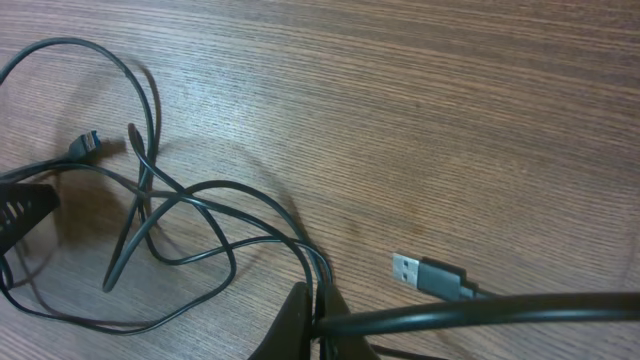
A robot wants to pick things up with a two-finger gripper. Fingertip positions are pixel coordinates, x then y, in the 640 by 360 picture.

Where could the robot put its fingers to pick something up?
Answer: [[81, 125], [94, 169]]

